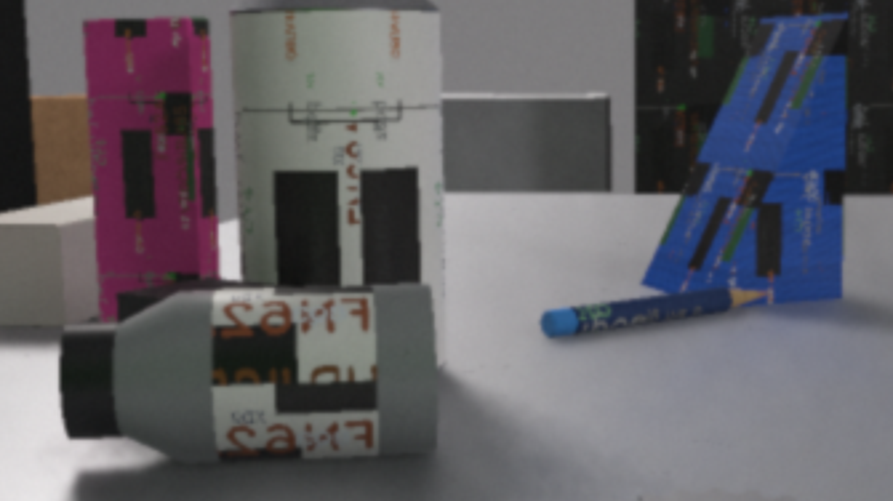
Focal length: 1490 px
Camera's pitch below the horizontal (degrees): 7 deg
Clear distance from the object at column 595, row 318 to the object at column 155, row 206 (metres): 0.12 metres
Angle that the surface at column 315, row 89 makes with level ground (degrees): 90 deg
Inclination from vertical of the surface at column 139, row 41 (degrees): 0 deg
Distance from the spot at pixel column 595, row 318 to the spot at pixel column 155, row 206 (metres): 0.16 metres
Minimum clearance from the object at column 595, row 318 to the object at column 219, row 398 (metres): 0.14 metres
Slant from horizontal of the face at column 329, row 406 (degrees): 79 deg
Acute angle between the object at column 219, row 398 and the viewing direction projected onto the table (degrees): 86 deg
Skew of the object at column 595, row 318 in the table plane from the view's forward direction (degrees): 58 deg
